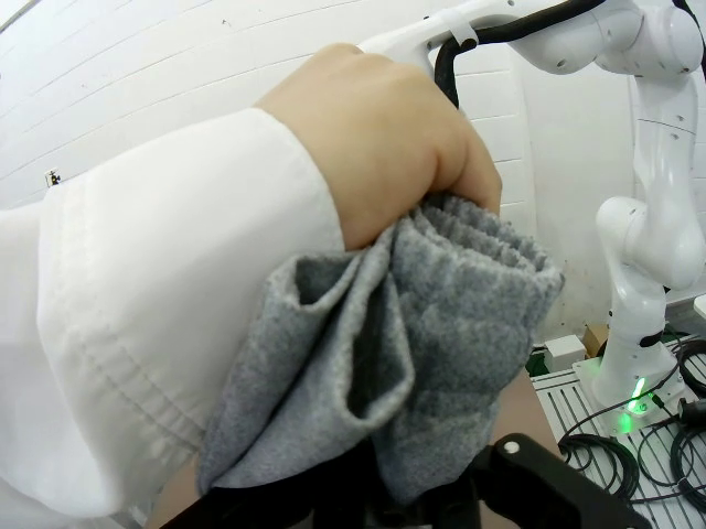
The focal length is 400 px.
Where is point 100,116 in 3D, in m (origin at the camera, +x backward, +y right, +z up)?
(-1.591, -1.235, 0.755)

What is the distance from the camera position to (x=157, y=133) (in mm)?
1627

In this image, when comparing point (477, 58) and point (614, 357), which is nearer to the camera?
point (614, 357)

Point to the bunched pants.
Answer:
[441, 364]

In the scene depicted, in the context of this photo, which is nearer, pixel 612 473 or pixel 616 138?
pixel 612 473

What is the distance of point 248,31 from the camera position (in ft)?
4.75

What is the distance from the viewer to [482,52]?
4.546ft

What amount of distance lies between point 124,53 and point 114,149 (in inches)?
18.84

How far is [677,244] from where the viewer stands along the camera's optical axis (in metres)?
0.45

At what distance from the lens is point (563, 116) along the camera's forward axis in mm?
1420

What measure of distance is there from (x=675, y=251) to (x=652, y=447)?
356 mm

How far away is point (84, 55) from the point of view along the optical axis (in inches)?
57.23

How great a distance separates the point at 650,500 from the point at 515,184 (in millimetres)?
1363

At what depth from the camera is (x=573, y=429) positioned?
602 millimetres

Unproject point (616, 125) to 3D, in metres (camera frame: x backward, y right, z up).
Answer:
(-1.395, 1.158, 0.632)

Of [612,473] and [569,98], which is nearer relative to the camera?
[612,473]

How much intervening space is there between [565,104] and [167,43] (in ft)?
5.76

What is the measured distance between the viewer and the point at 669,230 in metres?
0.46
